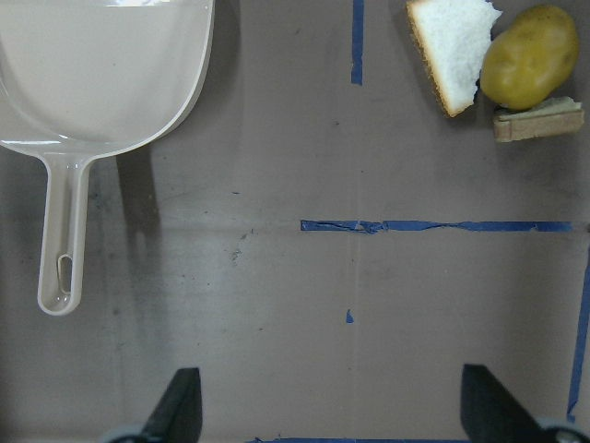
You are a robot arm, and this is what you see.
the spot at (x=82, y=138)–the spot at (x=232, y=282) distance (cm) = 20.3
the spot at (x=546, y=144) z distance from camera (cm) = 40.8
measured depth of the spot at (x=506, y=215) (cm) = 41.9
the spot at (x=336, y=208) depth (cm) = 42.2
distance camera to the spot at (x=232, y=282) (cm) = 43.7
real distance the spot at (x=164, y=349) to the spot at (x=336, y=208) (cm) = 23.3
depth of the spot at (x=82, y=138) (cm) = 41.6
